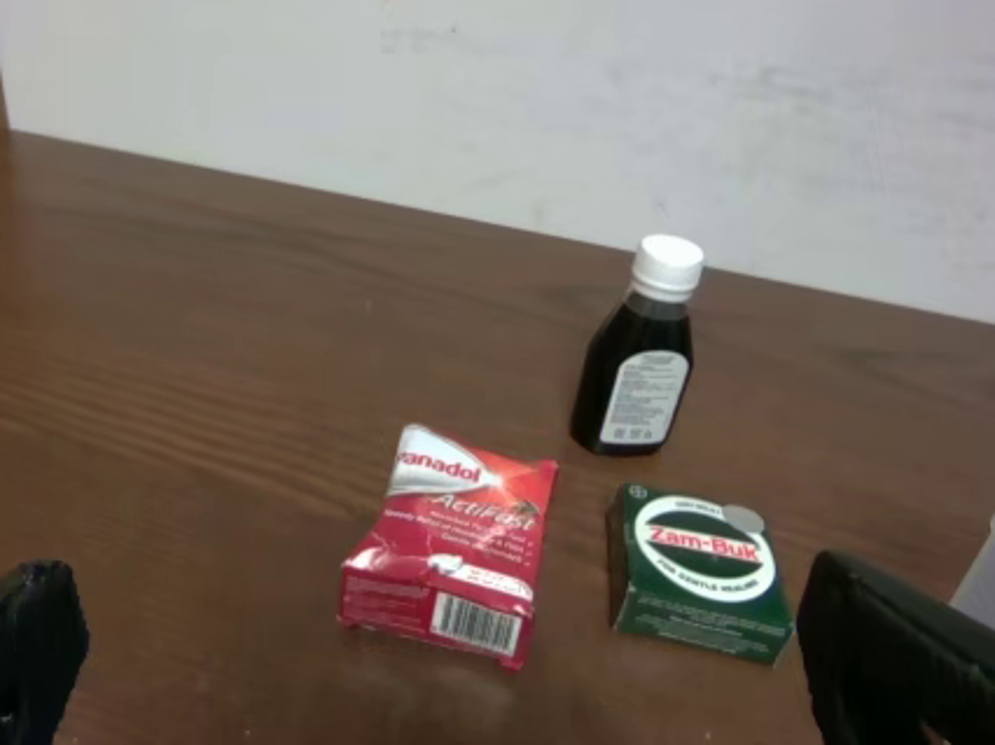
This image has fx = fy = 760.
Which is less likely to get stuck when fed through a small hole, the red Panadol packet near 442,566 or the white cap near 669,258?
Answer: The white cap.
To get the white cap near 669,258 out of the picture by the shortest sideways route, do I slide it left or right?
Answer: Right.
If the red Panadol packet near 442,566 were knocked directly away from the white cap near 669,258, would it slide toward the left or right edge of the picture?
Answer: Left.
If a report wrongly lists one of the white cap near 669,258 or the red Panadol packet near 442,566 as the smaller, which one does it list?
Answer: The red Panadol packet.
